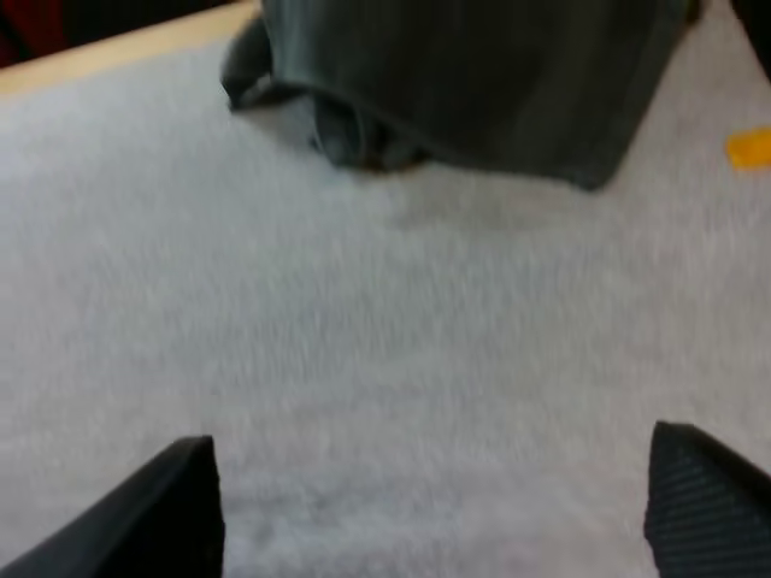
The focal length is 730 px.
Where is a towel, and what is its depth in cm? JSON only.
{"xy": [464, 78], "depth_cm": 40.8}
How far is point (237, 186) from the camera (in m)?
0.45
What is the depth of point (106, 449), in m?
0.36
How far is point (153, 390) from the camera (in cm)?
37.4
